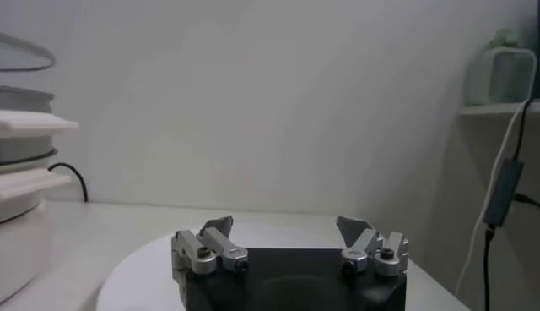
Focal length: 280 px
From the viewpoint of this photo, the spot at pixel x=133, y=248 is 422 mm away.
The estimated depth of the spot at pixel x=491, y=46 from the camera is 646 mm.
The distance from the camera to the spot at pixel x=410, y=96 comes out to 646 mm.
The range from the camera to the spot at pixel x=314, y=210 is 660 mm.
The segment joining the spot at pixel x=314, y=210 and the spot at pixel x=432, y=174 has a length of 309 mm.
